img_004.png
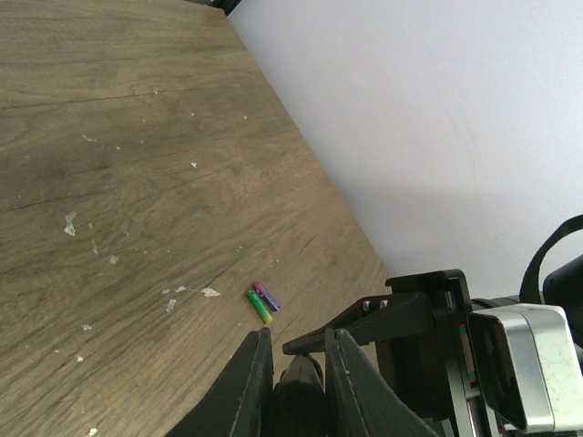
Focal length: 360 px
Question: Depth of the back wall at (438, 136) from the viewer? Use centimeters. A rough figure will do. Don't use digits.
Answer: sixty-seven centimetres

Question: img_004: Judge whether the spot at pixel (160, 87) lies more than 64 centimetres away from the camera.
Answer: no

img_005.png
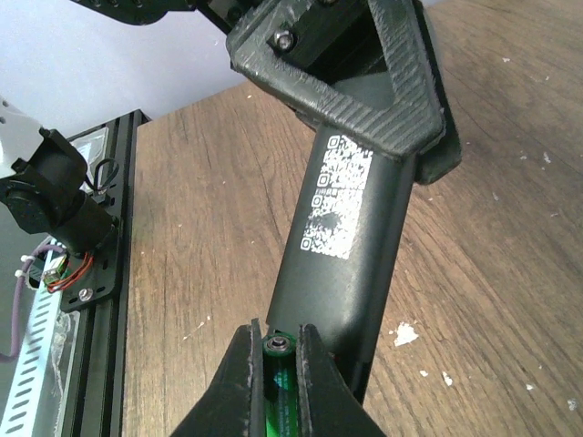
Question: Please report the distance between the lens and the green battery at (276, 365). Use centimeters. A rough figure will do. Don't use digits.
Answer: nine centimetres

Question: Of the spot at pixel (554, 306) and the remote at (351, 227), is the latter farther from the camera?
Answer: no

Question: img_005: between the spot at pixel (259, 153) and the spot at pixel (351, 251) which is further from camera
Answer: the spot at pixel (259, 153)

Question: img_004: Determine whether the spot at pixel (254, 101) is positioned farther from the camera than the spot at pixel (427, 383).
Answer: yes

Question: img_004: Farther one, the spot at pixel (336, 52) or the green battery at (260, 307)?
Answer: the spot at pixel (336, 52)

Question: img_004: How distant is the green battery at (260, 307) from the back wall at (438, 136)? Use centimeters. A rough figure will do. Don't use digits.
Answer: forty-seven centimetres

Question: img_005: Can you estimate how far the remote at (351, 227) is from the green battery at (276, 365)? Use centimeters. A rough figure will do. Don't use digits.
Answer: four centimetres

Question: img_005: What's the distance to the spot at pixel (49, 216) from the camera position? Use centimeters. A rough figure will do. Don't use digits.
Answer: thirty-seven centimetres

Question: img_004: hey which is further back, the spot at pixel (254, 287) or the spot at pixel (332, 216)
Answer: the spot at pixel (332, 216)

